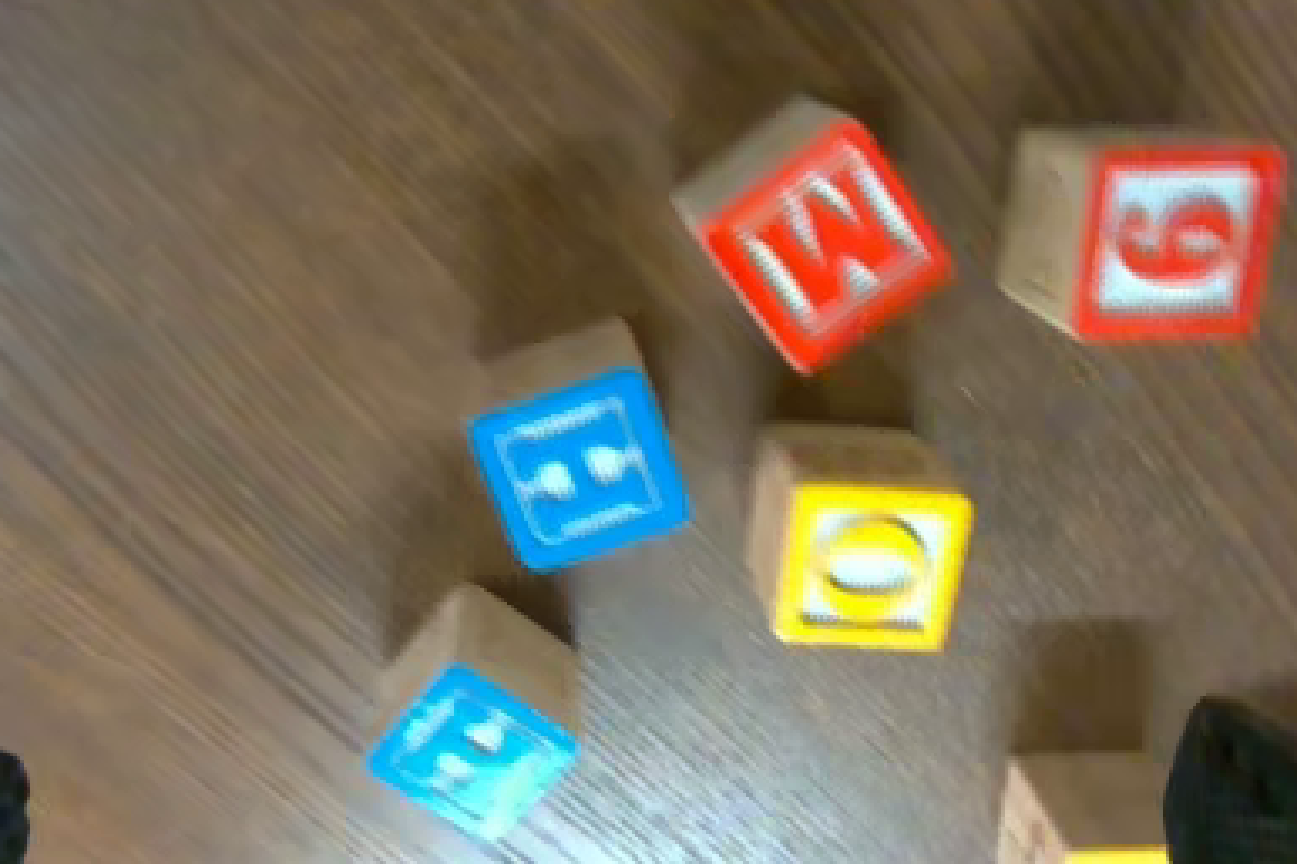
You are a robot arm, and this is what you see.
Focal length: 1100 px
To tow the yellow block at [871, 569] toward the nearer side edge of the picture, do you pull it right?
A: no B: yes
B: yes
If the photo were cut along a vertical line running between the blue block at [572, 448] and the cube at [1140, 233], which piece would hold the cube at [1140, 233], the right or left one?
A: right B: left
A: right
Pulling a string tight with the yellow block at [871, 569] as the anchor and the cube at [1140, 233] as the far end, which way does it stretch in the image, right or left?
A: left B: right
B: right
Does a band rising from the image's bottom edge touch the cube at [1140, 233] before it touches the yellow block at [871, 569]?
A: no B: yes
A: no
